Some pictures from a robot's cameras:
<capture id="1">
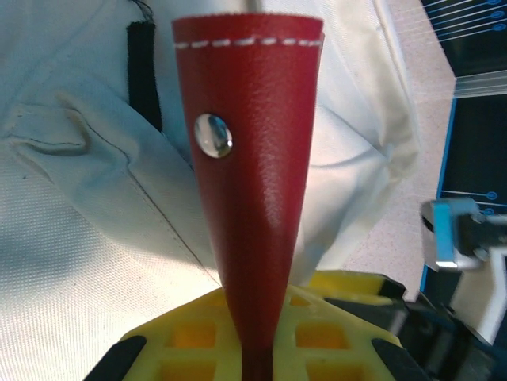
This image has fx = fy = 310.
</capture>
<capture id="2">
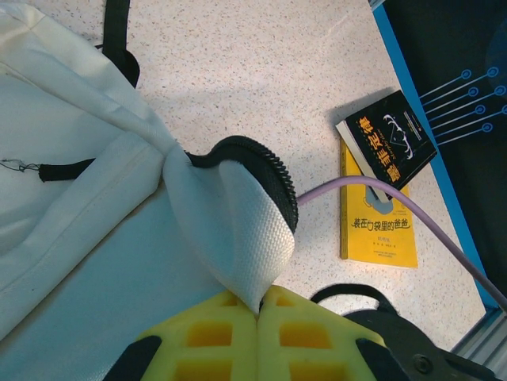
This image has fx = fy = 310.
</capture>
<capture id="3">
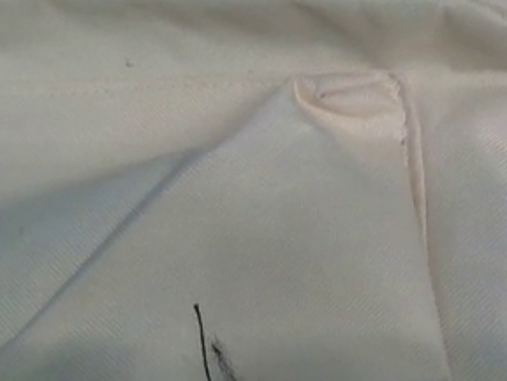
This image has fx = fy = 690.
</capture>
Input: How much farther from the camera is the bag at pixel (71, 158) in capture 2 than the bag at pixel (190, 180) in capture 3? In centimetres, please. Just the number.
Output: 8
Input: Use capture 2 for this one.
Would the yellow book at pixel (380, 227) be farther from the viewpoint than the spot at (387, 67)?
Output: no
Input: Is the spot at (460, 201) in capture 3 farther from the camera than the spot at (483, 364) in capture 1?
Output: yes
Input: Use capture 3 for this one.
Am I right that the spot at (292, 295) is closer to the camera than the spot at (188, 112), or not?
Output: yes
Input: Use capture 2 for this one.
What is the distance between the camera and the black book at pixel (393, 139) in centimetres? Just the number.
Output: 53
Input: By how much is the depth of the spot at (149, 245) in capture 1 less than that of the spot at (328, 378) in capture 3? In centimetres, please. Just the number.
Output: 3
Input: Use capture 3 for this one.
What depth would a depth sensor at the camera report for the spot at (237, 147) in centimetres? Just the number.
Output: 20
